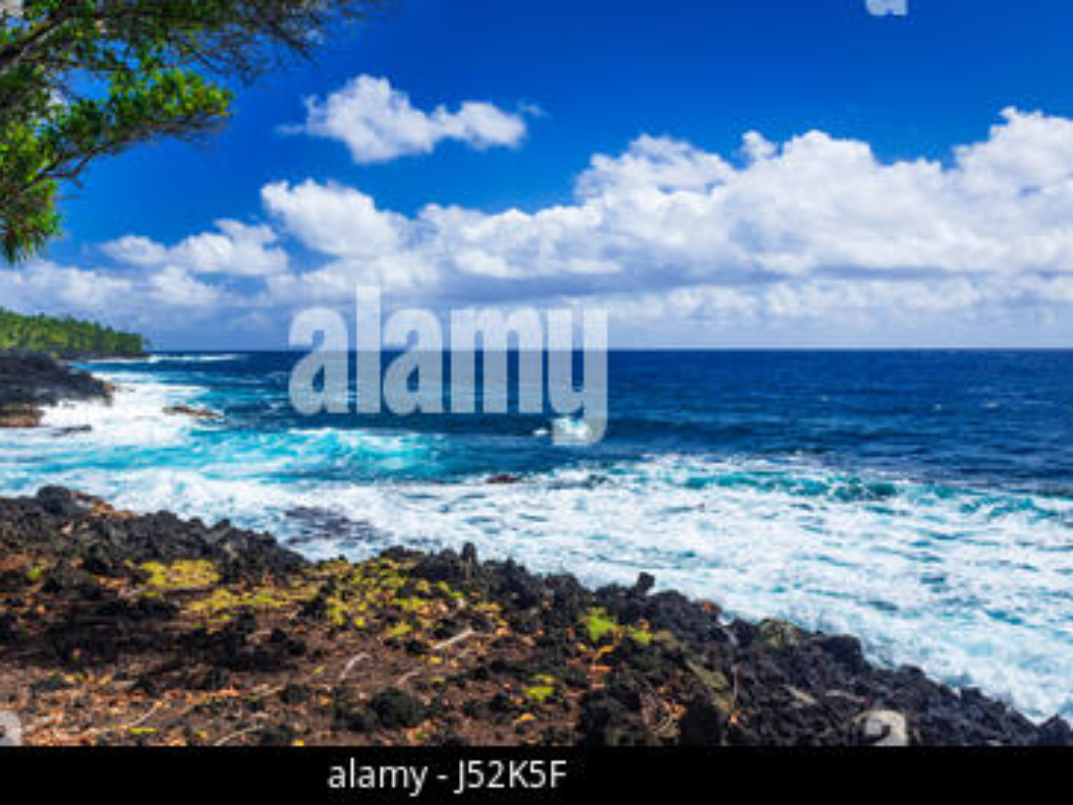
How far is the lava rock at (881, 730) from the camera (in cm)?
450.4
